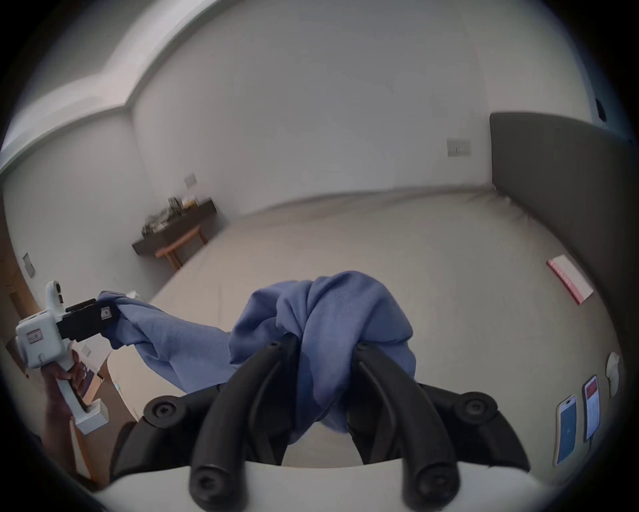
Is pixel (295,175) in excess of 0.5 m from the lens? yep
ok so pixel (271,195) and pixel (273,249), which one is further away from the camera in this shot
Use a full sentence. Comparing pixel (273,249) and pixel (271,195), the more distant object is pixel (271,195).
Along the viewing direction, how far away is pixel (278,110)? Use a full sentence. In this image, the depth of pixel (278,110) is roughly 1.00 m.
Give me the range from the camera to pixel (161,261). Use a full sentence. From the lens, pixel (161,261) is about 1.77 m away.
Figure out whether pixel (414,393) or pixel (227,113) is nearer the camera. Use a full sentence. For pixel (227,113) versus pixel (414,393), closer to the camera is pixel (414,393).
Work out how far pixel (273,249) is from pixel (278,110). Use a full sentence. The distance from pixel (273,249) to pixel (278,110) is 0.95 m.
